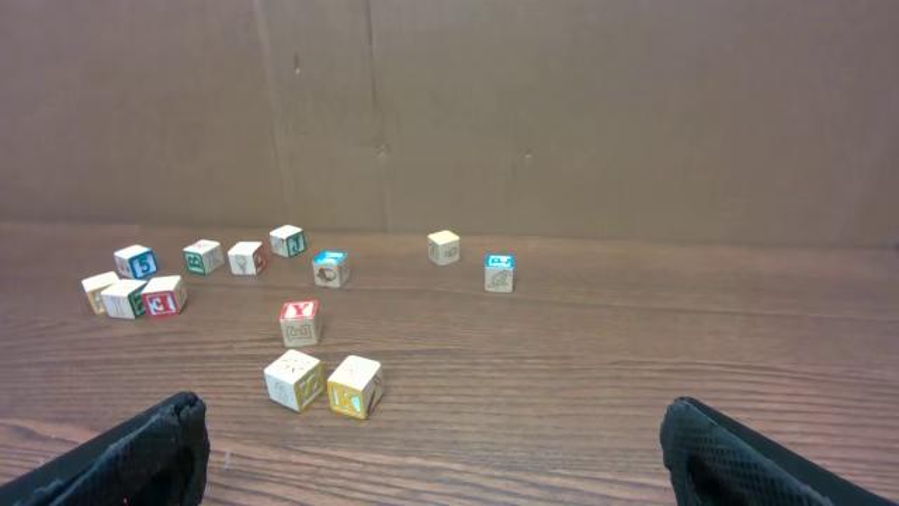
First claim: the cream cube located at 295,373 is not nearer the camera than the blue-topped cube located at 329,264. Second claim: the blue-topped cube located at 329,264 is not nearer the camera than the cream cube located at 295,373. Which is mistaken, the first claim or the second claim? the first claim
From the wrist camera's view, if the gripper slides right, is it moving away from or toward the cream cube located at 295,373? away from
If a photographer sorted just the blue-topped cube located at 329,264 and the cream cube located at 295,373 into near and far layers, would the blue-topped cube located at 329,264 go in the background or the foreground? the background
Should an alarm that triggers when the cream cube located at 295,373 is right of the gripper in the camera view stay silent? yes
